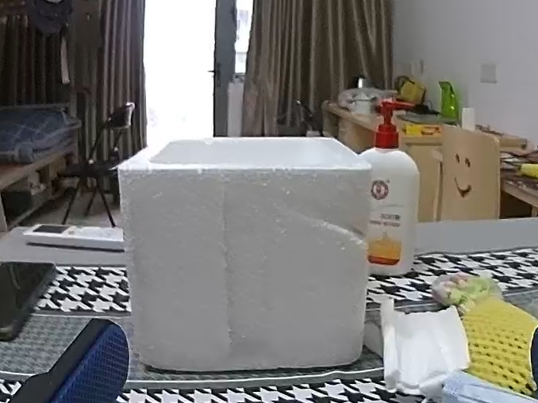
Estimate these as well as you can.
Question: Which direction, right or left from the camera's perspective, does the white remote travel if someone pushes it directly away from the small colourful packet at (464, 288)?
Answer: left

Question: Of the statements the white mask is nearer or the lotion pump bottle at (391, 201) is nearer, regarding closeness to the lens, which one is an error?
Answer: the lotion pump bottle is nearer

Question: A scan reads the image's pixels row by row starting from the bottom. Which does it reach first, the white mask or the white remote?
Answer: the white mask

Question: Would the left-right distance between the white mask and the white remote start shrinking if the white mask rolled toward the left of the picture?
Answer: yes

